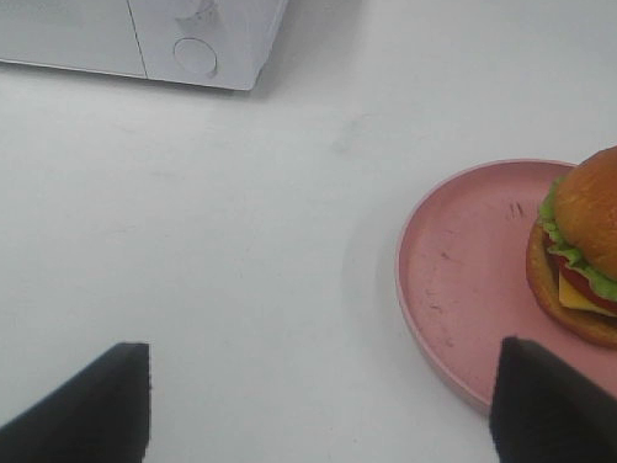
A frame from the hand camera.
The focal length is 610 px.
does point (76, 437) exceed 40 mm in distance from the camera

yes

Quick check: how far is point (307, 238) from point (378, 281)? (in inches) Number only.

2.4

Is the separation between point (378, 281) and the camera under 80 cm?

yes

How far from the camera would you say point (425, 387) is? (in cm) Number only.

36.8

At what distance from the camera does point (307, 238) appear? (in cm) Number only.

43.8

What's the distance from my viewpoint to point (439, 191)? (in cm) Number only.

43.3

